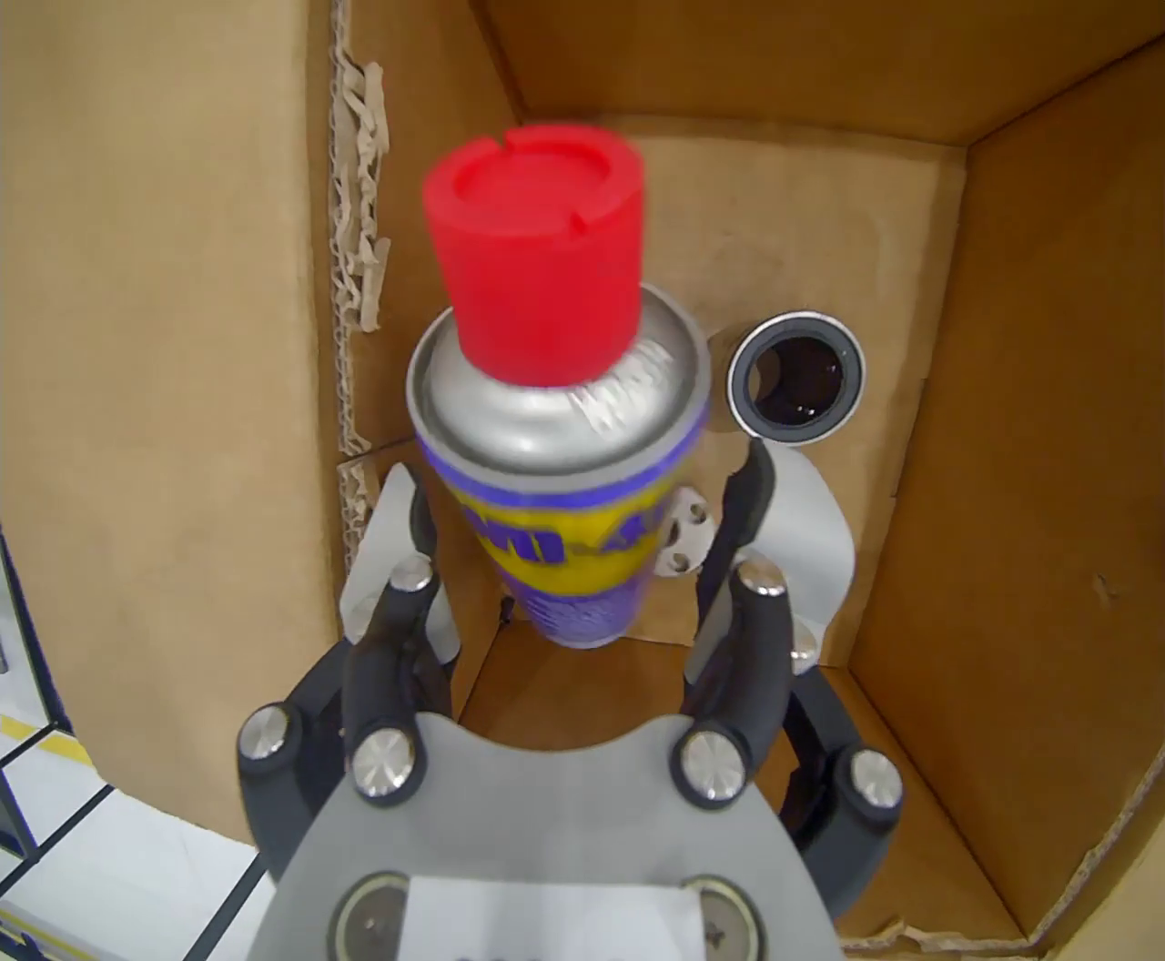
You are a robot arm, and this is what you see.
[request] Tell me how wide the red cap is. Give it in centimetres. Just the number.
[reply] 2.9
[request] Which is further off, the spray can or the red cap?
[reply] spray can
[request] What is the real-world size of the red cap at its longest? Give it in centimetres. Just the number.
[reply] 4.0
